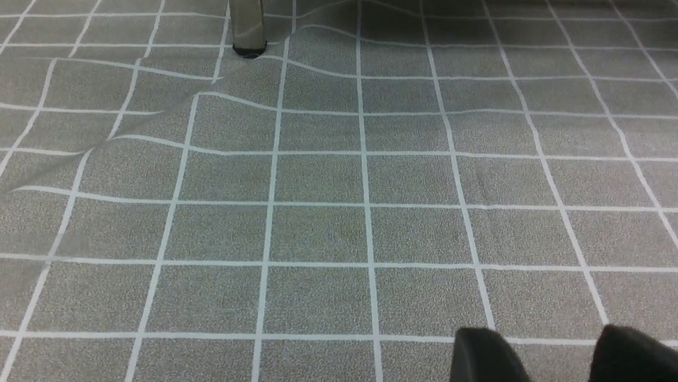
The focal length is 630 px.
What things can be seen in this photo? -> A grey sheet with a white grid pattern, a metal leg with a dark foot, and two dark gripper fingertips are in view.
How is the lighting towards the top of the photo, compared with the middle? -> Darker and more shadowed at the top.
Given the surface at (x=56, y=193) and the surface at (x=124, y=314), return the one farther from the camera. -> the surface at (x=56, y=193)
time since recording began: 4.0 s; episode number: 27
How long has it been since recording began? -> It has been 4.0 seconds since recording began.
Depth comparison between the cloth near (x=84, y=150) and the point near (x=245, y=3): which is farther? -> the point near (x=245, y=3)
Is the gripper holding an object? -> No, there is nothing between its fingertips.
